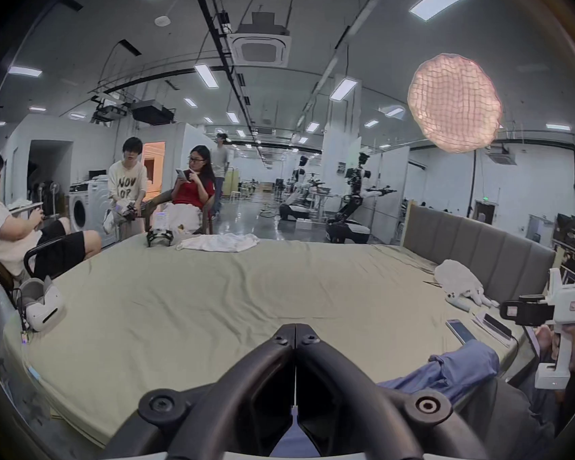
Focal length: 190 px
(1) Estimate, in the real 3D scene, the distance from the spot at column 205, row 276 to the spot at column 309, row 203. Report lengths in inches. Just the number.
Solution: 166
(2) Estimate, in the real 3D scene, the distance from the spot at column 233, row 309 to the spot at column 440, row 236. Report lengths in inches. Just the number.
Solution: 49
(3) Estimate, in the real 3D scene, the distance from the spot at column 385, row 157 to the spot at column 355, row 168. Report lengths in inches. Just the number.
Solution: 42
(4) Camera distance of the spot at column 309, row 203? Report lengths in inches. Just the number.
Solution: 186
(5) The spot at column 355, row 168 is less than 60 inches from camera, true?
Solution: No
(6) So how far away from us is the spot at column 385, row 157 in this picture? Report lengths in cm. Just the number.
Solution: 330
